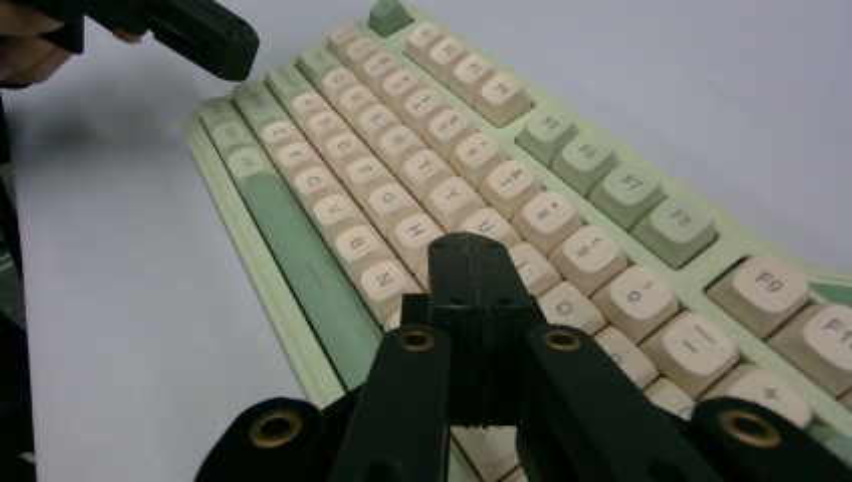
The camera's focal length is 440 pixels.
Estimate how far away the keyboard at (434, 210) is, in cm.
16.4
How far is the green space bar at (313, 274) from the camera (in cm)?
15.2
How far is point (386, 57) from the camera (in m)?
0.207
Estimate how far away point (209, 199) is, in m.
0.215
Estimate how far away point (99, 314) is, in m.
0.184
